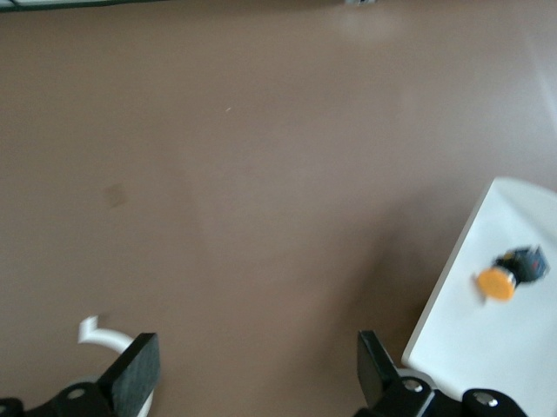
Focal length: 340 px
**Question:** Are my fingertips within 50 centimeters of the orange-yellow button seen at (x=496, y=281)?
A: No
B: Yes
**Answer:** B

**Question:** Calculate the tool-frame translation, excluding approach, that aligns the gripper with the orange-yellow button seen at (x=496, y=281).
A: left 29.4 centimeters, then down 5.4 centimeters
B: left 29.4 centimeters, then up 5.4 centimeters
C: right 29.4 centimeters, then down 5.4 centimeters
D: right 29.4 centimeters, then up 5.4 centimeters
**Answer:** C

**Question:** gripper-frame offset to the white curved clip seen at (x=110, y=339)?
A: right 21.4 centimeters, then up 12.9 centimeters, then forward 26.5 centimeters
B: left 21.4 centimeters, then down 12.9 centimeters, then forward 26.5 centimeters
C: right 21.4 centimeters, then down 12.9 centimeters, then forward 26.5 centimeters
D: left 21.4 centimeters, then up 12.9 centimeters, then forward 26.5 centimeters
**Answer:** B

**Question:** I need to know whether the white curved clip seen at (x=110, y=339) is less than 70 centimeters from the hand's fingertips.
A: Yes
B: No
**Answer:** A

